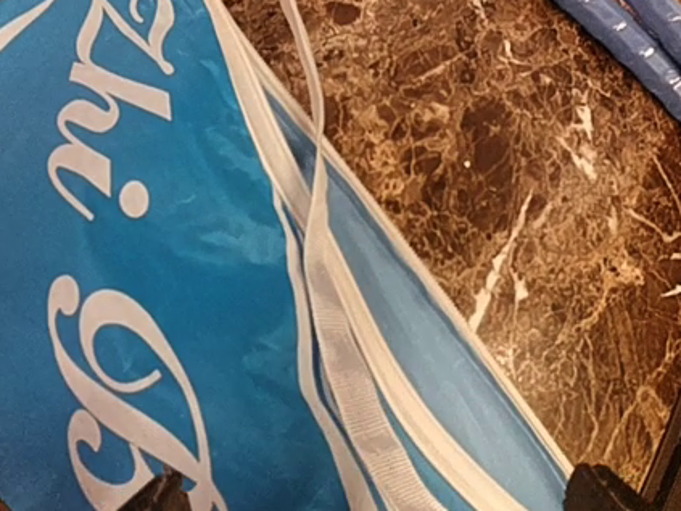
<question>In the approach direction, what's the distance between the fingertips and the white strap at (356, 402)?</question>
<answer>About 7.7 cm, forward only.</answer>
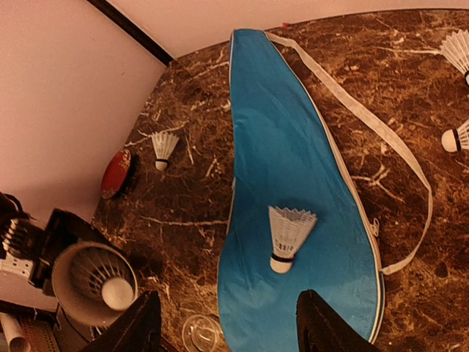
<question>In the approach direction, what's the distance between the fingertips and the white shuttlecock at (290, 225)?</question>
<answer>About 17.4 cm, forward only.</answer>
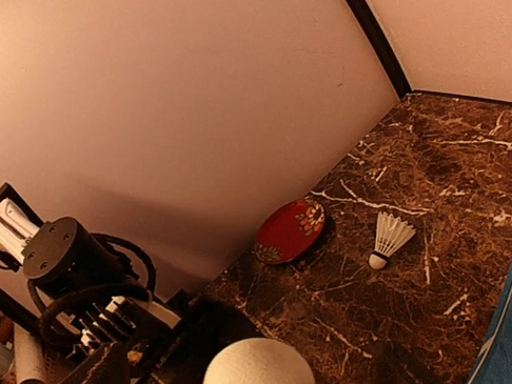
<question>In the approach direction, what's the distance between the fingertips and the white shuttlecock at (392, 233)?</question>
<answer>About 34.5 cm, forward only.</answer>
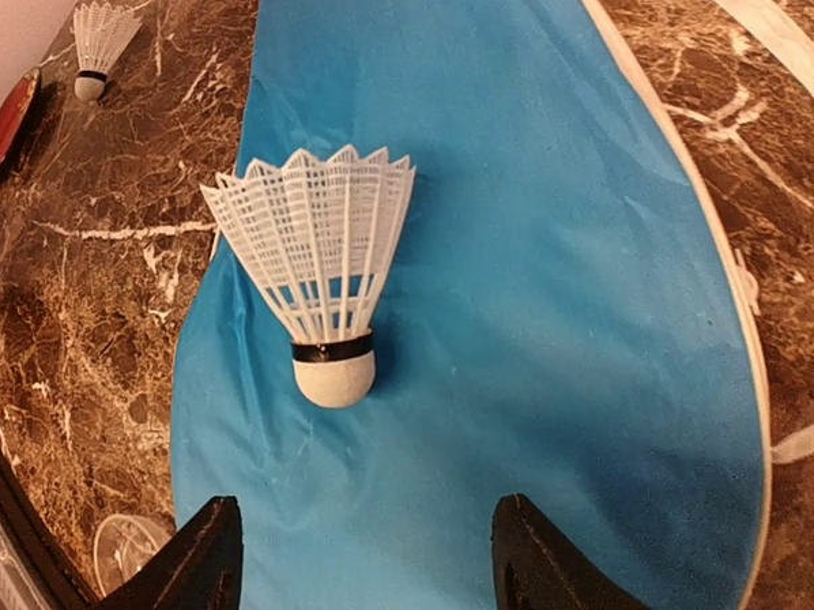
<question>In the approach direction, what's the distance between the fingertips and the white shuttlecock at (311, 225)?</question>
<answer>About 6.3 cm, forward only.</answer>
